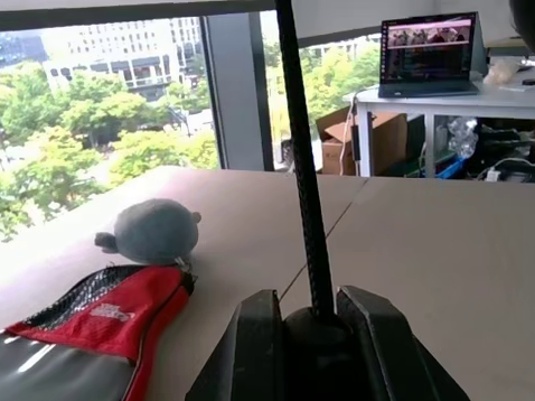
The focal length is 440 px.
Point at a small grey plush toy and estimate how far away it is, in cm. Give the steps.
Position in the image: (155, 231)
Edge pixels: (115, 225), (197, 237)
Apparent size = √((197 − 115)² + (237 − 225)²) = 83 px
Actual size ≈ 7.7 cm
Depth = focal length × actual size / apparent size = 440 × 7.7 / 83 = 40.8 cm
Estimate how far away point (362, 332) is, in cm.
7.6
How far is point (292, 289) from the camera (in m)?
0.38
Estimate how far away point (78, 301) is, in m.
0.37
